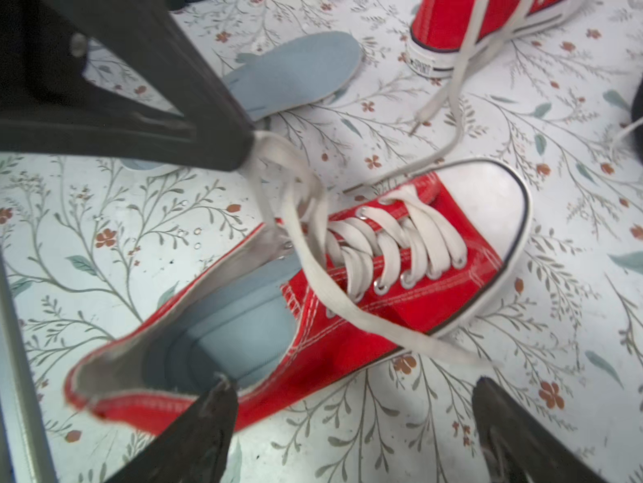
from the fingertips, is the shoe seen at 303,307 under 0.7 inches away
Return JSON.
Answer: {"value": false}
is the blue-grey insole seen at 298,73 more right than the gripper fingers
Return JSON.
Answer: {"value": false}
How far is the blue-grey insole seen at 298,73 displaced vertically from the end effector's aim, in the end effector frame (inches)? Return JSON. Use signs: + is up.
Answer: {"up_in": 4.1}
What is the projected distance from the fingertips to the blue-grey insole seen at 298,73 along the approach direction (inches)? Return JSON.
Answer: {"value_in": 9.9}
